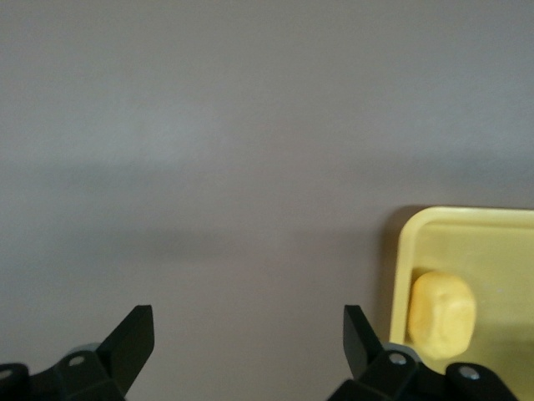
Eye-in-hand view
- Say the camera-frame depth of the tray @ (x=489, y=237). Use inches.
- 13.9 inches
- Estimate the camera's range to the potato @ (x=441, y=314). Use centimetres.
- 32.4 centimetres
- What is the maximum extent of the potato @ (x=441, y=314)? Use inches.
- 3.6 inches
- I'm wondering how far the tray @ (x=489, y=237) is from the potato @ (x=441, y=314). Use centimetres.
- 10.5 centimetres
